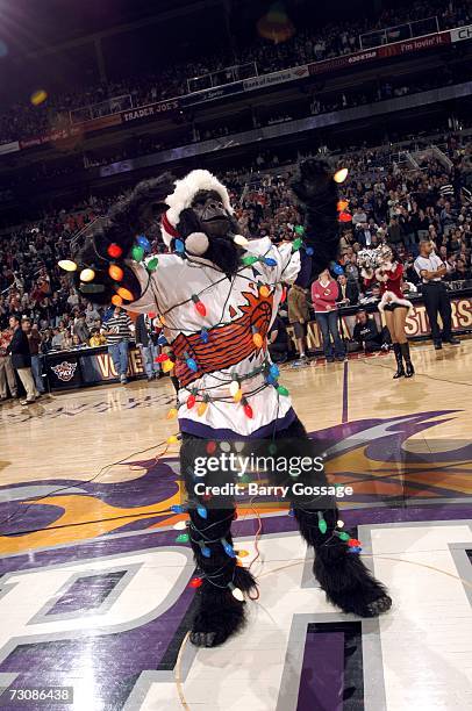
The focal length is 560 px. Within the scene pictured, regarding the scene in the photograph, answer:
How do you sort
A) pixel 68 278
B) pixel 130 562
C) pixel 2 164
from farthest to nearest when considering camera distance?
pixel 2 164 → pixel 130 562 → pixel 68 278

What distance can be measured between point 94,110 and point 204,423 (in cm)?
2234

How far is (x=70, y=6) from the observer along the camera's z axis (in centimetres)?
2145

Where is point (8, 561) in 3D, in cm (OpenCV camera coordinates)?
(-127, 115, 312)

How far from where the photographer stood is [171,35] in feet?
78.9

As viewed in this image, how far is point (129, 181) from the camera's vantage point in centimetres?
2286

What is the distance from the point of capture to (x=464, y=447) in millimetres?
3686

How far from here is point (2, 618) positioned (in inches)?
98.9

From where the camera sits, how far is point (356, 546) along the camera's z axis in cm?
221

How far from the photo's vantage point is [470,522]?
8.66ft

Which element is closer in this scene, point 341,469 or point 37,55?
point 341,469

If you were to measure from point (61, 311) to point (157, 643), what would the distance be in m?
14.1

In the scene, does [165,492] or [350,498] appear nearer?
[350,498]

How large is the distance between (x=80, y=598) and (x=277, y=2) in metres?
24.9

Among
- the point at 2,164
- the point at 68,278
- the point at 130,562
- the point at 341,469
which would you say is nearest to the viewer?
the point at 68,278

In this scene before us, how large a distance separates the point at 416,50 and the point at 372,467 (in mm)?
19336

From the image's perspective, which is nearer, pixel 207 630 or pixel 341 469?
pixel 207 630

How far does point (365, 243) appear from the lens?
1300cm

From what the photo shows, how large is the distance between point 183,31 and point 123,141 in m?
5.43

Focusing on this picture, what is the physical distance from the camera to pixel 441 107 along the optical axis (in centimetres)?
2050

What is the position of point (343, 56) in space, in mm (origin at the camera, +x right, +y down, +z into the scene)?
(3645, -10147, 18969)

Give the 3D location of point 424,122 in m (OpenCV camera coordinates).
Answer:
(7.12, -8.78, 21.08)

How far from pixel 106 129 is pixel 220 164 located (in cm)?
463
